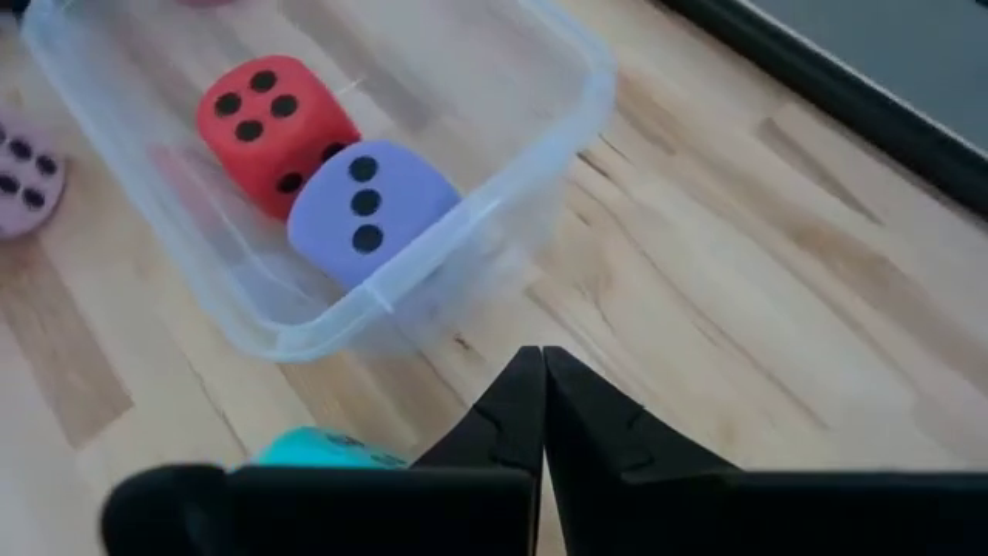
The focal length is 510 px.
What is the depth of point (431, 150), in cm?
37.8
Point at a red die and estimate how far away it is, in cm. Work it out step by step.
Pixel: (272, 121)
Edges: (229, 172), (320, 82)
Span in the image = √((320 - 229)² + (172 - 82)²) = 128 px
Physical span ≈ 7.6 cm
Depth = focal length × physical span / span in the image = 510 × 7.6 / 128 = 30.3 cm
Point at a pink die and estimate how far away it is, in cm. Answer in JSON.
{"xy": [33, 164], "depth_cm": 36.8}
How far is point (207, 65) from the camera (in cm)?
42.6
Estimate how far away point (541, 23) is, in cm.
40.9
